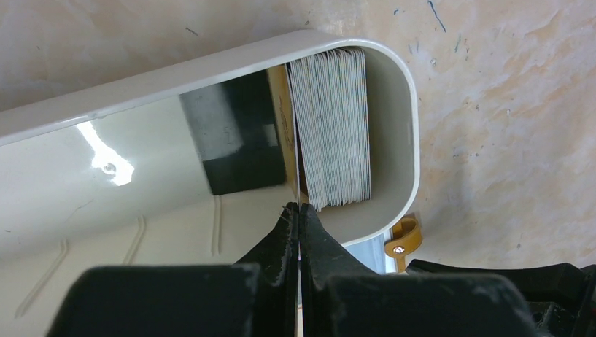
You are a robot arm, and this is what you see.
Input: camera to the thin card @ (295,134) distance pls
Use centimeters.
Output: Roughly 15.8 centimeters
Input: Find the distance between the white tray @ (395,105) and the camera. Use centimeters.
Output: Roughly 15.1 centimeters
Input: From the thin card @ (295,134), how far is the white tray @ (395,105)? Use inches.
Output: Roughly 2.0 inches
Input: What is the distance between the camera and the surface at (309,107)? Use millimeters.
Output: Roughly 151 millimeters
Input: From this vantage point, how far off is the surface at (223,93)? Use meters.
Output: Roughly 0.196 meters
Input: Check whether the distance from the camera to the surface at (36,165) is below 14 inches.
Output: Yes
